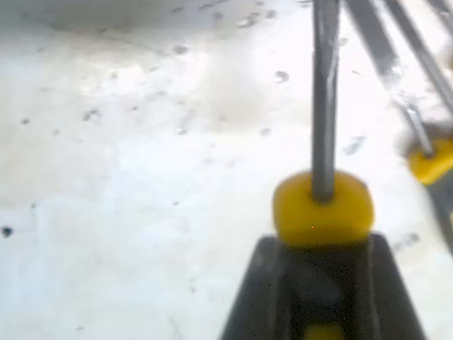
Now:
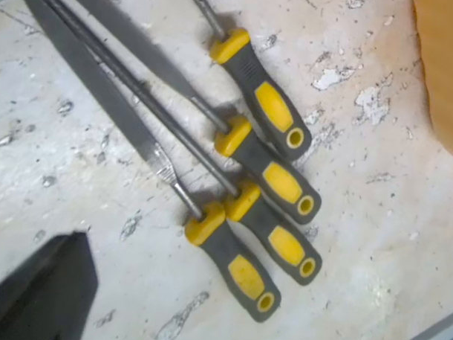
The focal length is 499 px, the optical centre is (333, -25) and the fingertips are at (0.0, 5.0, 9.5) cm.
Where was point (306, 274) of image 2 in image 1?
out of view
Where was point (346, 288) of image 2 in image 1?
out of view
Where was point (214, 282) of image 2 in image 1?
[426, 226]
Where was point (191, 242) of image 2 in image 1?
[414, 178]
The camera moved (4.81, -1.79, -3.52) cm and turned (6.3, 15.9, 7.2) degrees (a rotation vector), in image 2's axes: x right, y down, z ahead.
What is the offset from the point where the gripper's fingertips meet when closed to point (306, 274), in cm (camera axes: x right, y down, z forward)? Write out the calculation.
Same point in image 1: out of view, so can't triangulate
Depth by eye ≈ 22.9 cm
Right of the camera ≈ -1.2 cm
Down from the camera ≈ 12.9 cm
Offset = (right, down, depth) - fingertips = (-1.2, 12.9, 22.9) - (0.0, 5.0, 9.5) = (-1.2, 7.9, 13.4) cm
If I closed now, would that point be between the fingertips? no
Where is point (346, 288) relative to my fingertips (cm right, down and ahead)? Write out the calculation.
Same point in image 1: out of view, so can't triangulate
Depth by eye ≈ 26.4 cm
Right of the camera ≈ 0.7 cm
Down from the camera ≈ 15.5 cm
Offset = (right, down, depth) - fingertips = (0.7, 15.5, 26.4) - (0.0, 5.0, 9.5) = (0.7, 10.5, 16.9) cm
If I closed now, would that point be between the fingertips? no
